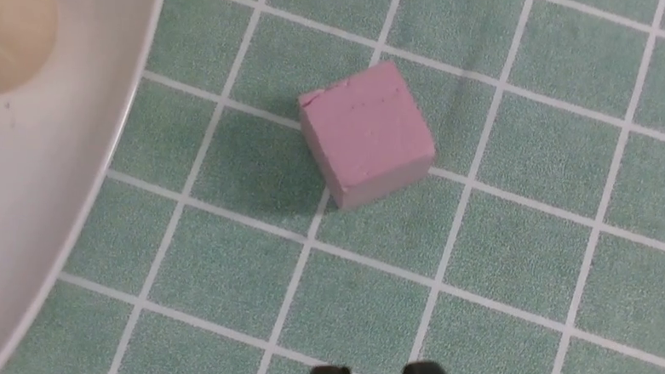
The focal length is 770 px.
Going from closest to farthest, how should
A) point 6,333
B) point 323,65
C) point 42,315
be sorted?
1. point 6,333
2. point 42,315
3. point 323,65

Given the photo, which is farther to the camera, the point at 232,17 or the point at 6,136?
the point at 232,17

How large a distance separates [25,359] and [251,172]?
10.6 cm

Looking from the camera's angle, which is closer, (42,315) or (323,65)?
(42,315)

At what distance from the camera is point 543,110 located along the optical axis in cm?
29.9

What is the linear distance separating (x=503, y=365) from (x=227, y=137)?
133 mm

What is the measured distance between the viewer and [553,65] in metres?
0.30

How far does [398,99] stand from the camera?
261 millimetres

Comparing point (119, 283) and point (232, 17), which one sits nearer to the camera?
point (119, 283)

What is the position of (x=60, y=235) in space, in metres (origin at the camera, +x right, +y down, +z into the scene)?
(-0.094, 0.017, 0.268)

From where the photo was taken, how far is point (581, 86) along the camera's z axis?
302 millimetres

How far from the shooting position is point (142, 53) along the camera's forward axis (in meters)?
0.28

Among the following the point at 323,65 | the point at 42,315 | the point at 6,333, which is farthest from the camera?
the point at 323,65

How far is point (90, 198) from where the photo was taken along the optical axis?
26.9 cm

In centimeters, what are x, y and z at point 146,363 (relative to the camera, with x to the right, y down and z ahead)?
(-6.7, 6.3, 27.5)

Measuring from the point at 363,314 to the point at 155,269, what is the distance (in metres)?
0.08

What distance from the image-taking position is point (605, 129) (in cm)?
29.7

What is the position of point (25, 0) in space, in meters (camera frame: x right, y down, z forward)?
(-0.103, -0.063, 0.265)

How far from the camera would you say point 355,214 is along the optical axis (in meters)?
0.29

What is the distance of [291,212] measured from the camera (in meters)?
0.29

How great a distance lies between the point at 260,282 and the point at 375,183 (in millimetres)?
58

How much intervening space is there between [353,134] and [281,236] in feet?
0.17

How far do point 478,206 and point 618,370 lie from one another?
77 millimetres
